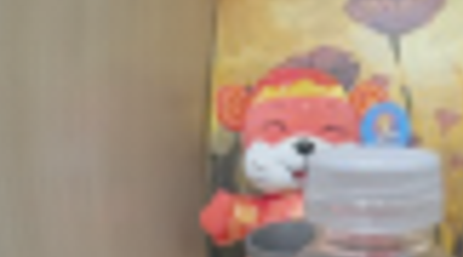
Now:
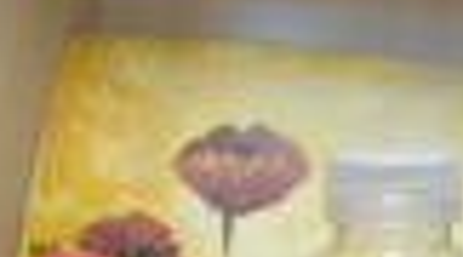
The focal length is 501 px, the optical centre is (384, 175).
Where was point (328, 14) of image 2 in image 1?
out of view
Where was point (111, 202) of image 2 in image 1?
[295, 44]
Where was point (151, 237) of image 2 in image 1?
[335, 61]
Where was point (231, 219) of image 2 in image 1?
[397, 38]
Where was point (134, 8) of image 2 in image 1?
out of view
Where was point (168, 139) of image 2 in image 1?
out of view
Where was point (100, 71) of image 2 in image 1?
out of view
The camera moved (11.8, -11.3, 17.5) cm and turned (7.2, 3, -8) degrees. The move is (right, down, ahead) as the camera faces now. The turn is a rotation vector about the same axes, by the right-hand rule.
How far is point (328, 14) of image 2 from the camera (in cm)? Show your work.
Match in image 1: out of view, so can't triangulate
Estimated depth ≈ 42.8 cm
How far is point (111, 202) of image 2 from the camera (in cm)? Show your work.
Match in image 1: (295, 44)
Lens distortion: too large to triangulate
Estimated depth ≈ 37.2 cm
